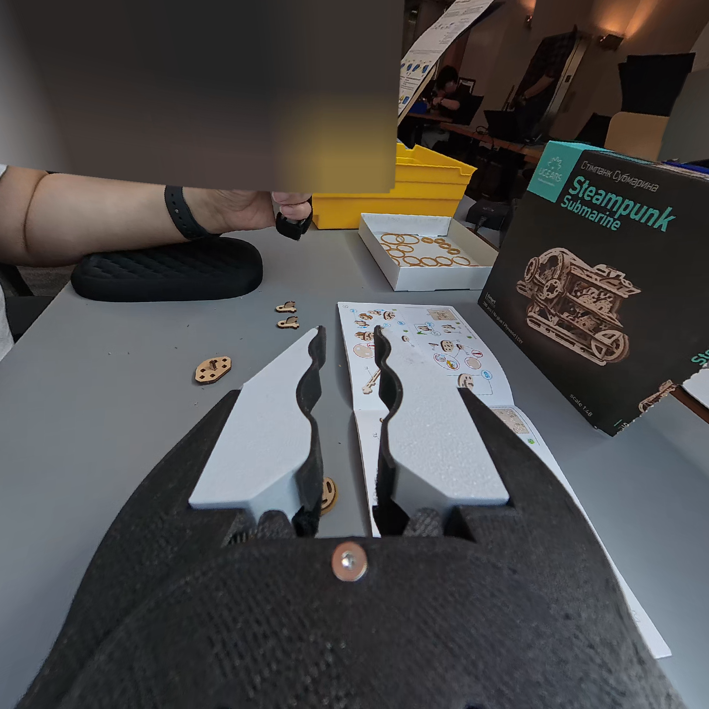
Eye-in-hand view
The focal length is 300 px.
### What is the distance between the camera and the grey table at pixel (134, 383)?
0.23 m or so.

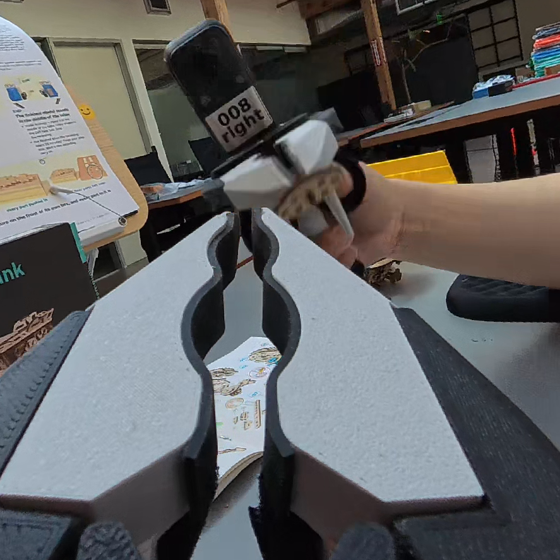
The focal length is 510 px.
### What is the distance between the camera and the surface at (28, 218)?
0.57 m or so.

